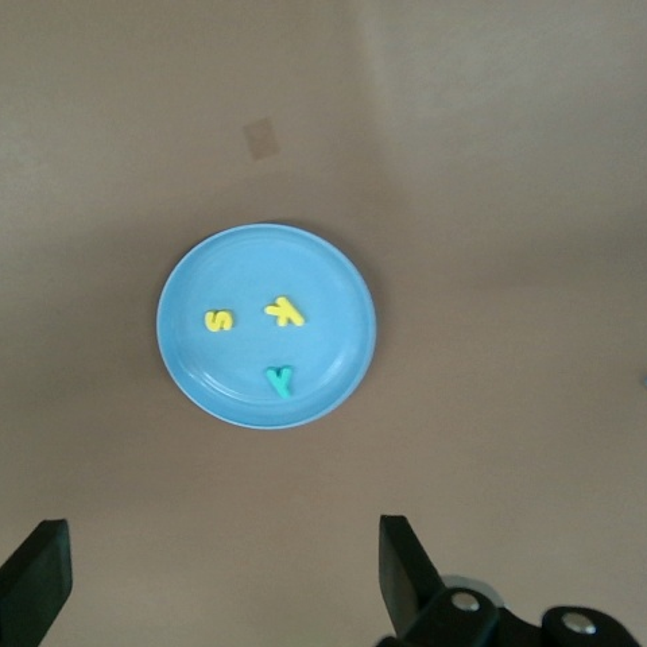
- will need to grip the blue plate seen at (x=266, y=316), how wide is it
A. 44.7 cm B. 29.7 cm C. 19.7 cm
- C
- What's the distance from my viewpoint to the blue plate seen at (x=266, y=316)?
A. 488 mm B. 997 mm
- A
